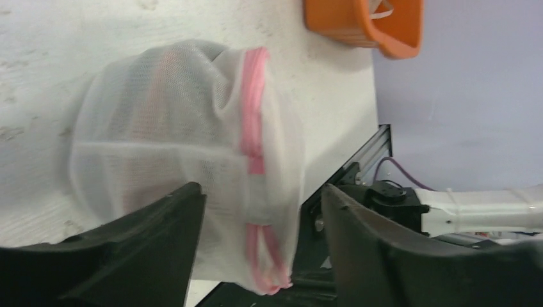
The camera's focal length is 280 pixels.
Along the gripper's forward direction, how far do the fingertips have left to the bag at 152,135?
1.9 centimeters
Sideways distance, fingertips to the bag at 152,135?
5.7 centimeters to the left
